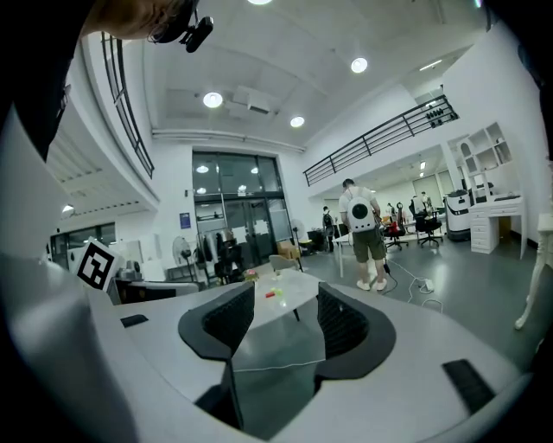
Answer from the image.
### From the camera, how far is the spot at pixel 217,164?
Approx. 4402 millimetres

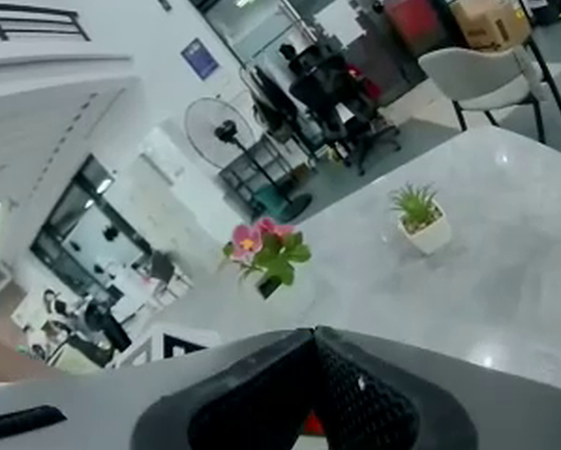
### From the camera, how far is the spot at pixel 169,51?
Approx. 3044 millimetres

